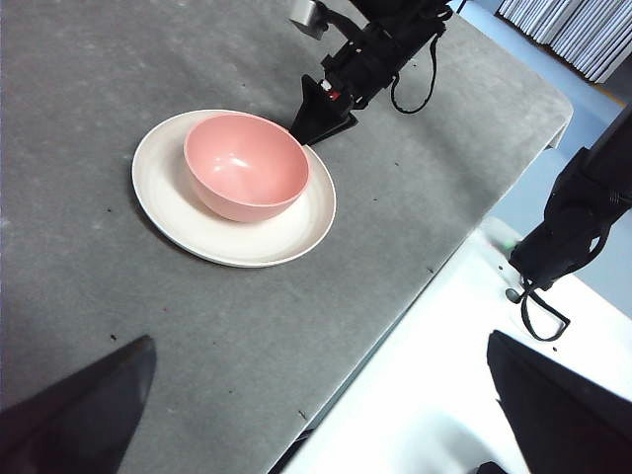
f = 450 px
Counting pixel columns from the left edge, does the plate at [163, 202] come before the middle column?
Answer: yes
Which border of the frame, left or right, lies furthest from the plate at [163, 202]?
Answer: right
